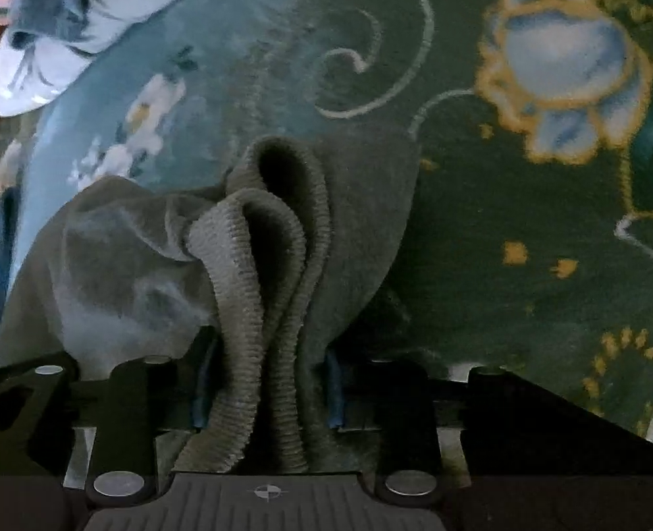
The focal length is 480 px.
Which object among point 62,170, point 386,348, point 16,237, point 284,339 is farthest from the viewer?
point 16,237

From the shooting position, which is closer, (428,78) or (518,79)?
(518,79)

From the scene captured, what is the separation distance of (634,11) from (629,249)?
88mm

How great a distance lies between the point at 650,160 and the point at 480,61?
0.271ft

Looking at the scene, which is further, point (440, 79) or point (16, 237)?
point (16, 237)

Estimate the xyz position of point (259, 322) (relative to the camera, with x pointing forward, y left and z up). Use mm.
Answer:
(107, 15, -13)

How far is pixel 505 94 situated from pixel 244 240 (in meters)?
0.126

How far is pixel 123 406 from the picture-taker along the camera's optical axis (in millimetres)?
75

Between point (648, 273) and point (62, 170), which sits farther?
point (62, 170)

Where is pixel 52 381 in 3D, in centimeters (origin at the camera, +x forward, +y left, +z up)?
(8.0, 5.0, -2.3)

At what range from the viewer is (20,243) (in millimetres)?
596

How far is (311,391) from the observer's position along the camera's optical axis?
0.379ft

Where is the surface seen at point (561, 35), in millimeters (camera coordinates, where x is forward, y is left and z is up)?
(160, -94, 85)

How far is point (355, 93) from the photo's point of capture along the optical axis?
0.229 meters

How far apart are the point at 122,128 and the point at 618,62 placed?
1.321 feet

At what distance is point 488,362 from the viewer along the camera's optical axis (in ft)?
0.550

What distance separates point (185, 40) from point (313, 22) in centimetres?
15.0

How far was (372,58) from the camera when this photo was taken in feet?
0.736

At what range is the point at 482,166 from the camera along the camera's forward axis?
0.180 metres

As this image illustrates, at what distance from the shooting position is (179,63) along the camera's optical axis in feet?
1.167

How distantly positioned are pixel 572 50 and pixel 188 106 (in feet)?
0.869

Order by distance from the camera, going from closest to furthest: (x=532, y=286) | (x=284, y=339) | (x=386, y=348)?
(x=284, y=339) < (x=532, y=286) < (x=386, y=348)

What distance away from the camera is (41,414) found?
69 mm
